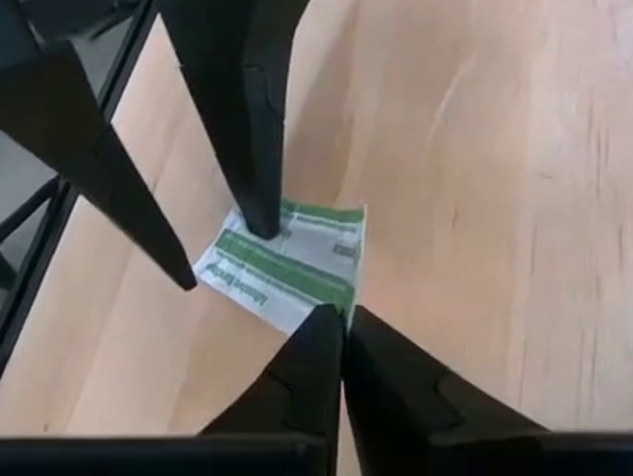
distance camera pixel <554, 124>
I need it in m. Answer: Around 0.114 m.
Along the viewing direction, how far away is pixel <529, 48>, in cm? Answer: Around 12.4 cm.
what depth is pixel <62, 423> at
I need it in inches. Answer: Around 6.1 in.
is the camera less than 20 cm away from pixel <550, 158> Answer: Yes.
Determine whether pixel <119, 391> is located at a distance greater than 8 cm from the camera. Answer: Yes.
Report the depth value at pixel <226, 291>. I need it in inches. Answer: Around 5.7 in.
